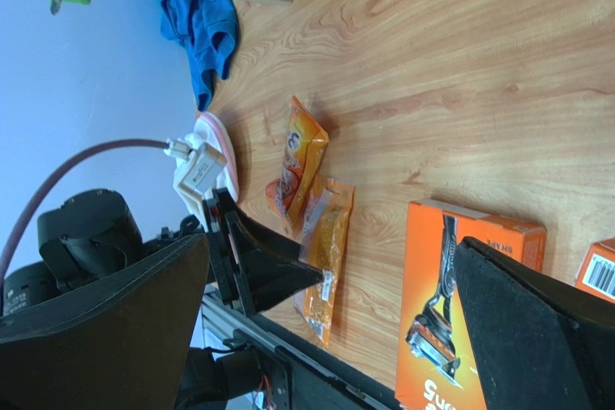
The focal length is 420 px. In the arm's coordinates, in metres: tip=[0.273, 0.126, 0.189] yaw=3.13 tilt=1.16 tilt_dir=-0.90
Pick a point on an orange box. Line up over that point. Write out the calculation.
Orange box: at (438, 393)
Spot straight below the gripper: (578, 203)
Gap right in the image ≈ -0.087 m
Gap up in the image ≈ -0.155 m
Image right, in the arm's axes = (cos(yaw), sin(yaw)) = (cos(3.13), sin(3.13)) = (-1.000, 0.012)
Image up, in the arm's axes = (-sin(yaw), cos(yaw)) = (-0.012, -1.000)
Move = gap right * image right + gap up * image up = -0.087 * (-1.000, 0.012) + (-0.155) * (-0.012, -1.000) = (0.089, 0.154) m
Goal = tip + move = (0.273, 0.126) + (0.089, 0.154) = (0.362, 0.280) m
Distance to move = sqrt(0.089^2 + 0.154^2) = 0.178 m
Lined up to begin with (within 0.02 m)? 0.178 >= 0.02, so no
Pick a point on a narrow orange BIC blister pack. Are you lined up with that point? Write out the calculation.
Narrow orange BIC blister pack: at (307, 139)
Spot straight below the gripper: (578, 203)
Gap right in the image ≈ -0.261 m
Gap up in the image ≈ 0.045 m
Image right, in the arm's axes = (cos(yaw), sin(yaw)) = (cos(3.13), sin(3.13)) = (-1.000, 0.012)
Image up, in the arm's axes = (-sin(yaw), cos(yaw)) = (-0.012, -1.000)
Move = gap right * image right + gap up * image up = -0.261 * (-1.000, 0.012) + 0.045 * (-0.012, -1.000) = (0.260, -0.048) m
Goal = tip + move = (0.273, 0.126) + (0.260, -0.048) = (0.533, 0.078) m
Distance to move = sqrt(0.260^2 + (-0.048)^2) = 0.264 m
Lined up (within 0.02 m)? 0.264 >= 0.02, so no
